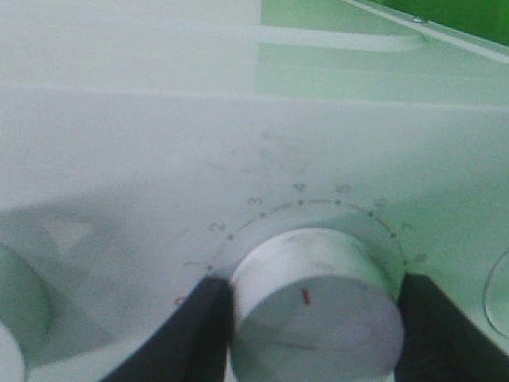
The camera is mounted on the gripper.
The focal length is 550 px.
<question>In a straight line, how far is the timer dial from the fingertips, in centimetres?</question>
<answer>1.5 cm in a straight line.</answer>
